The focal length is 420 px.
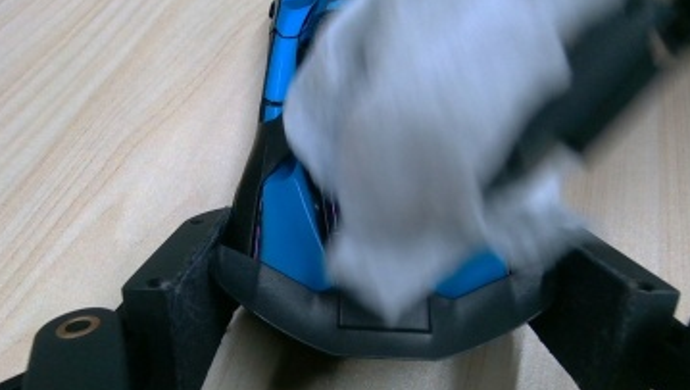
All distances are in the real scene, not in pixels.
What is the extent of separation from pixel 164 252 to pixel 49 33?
0.134 m

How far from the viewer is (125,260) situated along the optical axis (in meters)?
0.114

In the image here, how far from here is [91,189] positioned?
0.406 feet

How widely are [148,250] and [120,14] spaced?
103 millimetres

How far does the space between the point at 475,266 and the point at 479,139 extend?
22mm

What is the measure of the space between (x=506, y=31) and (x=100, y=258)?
0.113 meters

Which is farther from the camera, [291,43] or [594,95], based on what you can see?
[291,43]

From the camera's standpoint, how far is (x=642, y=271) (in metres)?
0.066

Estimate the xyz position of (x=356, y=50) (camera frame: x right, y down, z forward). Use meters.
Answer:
(0.002, -0.023, 0.068)

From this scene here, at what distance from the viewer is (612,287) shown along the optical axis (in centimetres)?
6.5

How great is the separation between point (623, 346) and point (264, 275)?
5.9cm

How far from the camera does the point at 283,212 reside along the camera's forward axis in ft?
0.252

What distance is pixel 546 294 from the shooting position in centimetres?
7.5

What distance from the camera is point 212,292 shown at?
7.8 cm

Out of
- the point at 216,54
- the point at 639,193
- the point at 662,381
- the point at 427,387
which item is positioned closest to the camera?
the point at 662,381

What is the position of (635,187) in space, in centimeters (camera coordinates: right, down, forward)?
(9.0, -0.2, 13.0)

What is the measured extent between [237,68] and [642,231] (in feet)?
0.460

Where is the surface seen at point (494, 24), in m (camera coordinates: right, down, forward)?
(0.022, -0.025, 0.063)

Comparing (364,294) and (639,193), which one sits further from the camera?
(639,193)

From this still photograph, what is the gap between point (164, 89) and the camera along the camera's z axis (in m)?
0.144

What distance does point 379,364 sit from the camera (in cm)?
10.3

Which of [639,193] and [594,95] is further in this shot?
[639,193]

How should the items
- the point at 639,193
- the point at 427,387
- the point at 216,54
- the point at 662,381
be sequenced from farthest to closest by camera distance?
the point at 216,54 → the point at 639,193 → the point at 427,387 → the point at 662,381
